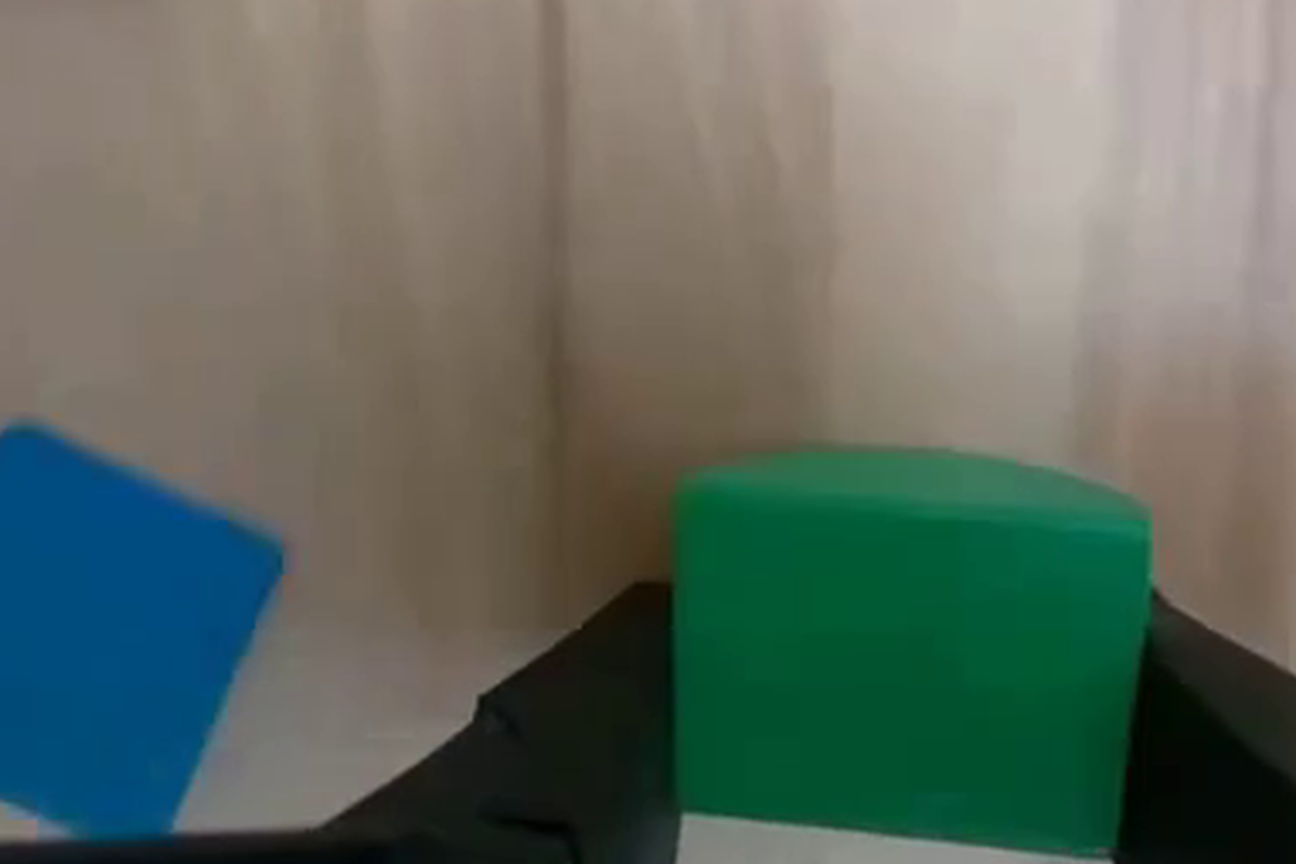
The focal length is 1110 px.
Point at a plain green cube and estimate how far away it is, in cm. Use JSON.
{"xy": [909, 630], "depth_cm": 8.4}
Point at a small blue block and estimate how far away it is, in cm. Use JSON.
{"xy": [25, 648], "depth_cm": 10.0}
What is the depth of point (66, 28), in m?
0.097
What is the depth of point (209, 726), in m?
0.104
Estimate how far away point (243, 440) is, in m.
0.102
